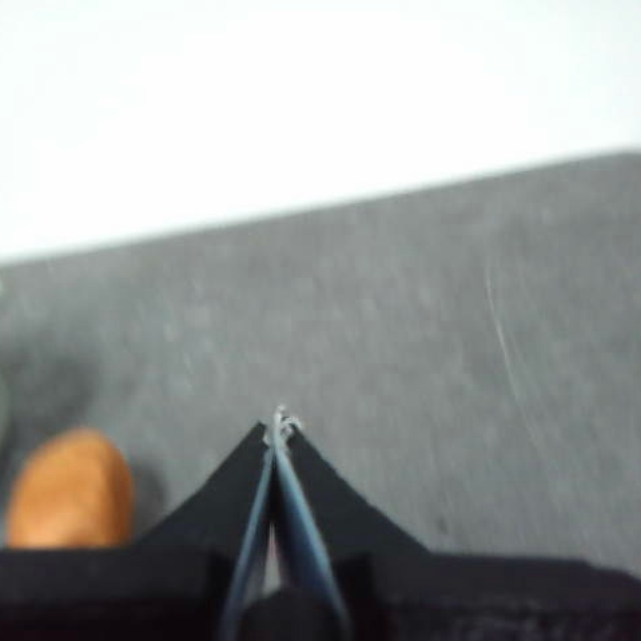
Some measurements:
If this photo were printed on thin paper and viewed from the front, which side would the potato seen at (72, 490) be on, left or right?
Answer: left
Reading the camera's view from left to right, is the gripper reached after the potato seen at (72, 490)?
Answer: yes
